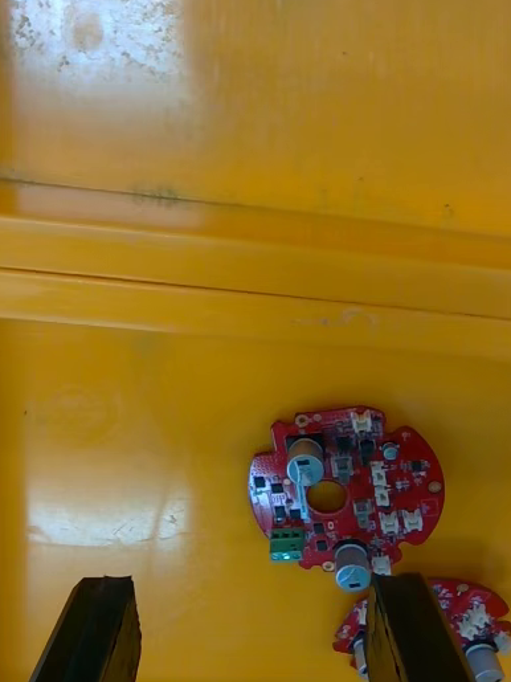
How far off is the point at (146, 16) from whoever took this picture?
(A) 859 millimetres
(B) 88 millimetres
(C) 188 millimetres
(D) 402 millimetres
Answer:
(C) 188 millimetres
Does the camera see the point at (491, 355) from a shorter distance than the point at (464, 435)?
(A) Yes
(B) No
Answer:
(A) Yes
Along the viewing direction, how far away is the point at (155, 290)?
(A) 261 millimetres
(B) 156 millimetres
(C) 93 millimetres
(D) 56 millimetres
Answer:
(B) 156 millimetres
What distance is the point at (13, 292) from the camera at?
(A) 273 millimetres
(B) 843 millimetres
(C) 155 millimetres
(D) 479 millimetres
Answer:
(C) 155 millimetres
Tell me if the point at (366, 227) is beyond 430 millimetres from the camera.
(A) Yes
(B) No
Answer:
(B) No
